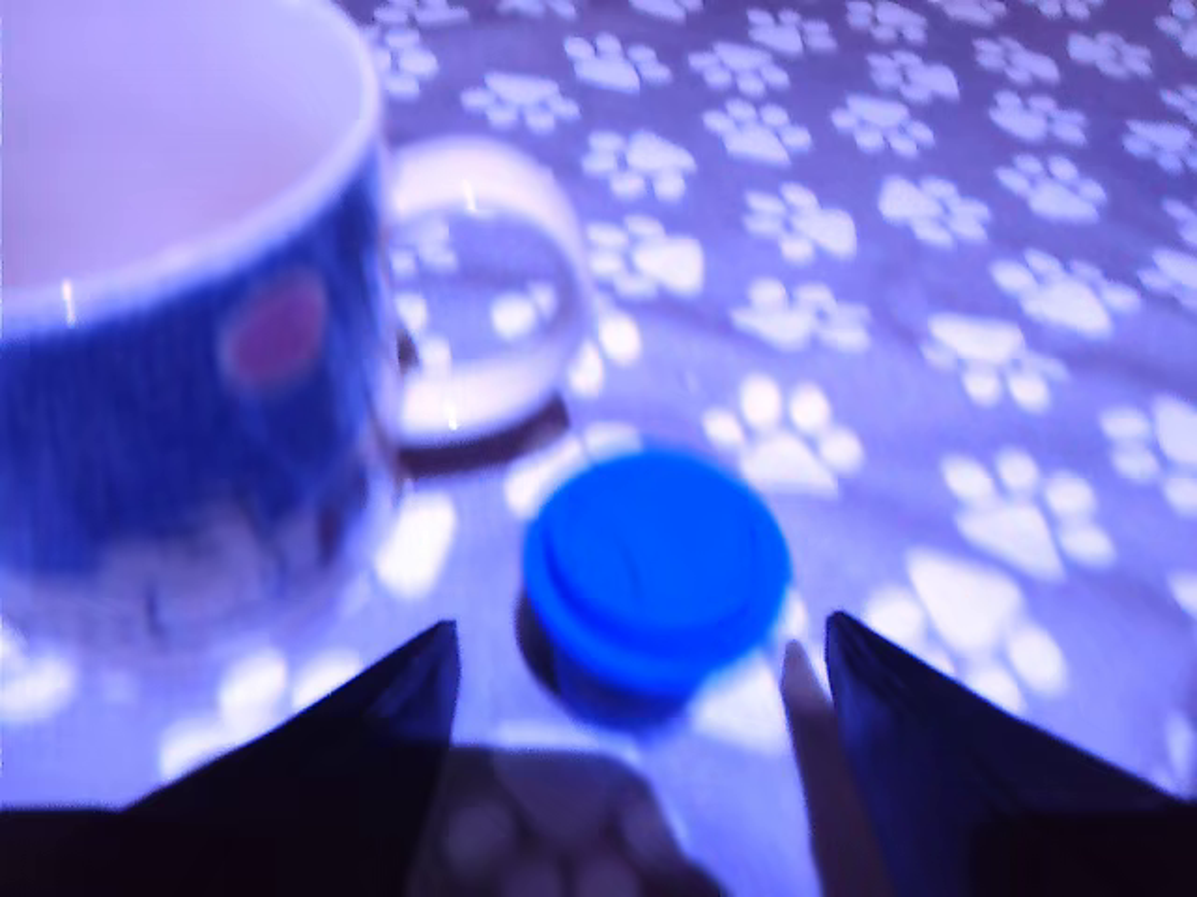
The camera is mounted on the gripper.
The physical width of the blue capsule located at column 655, row 582 comes out to 35 mm.
By my estimate, the blue capsule located at column 655, row 582 is 108 mm from the camera.
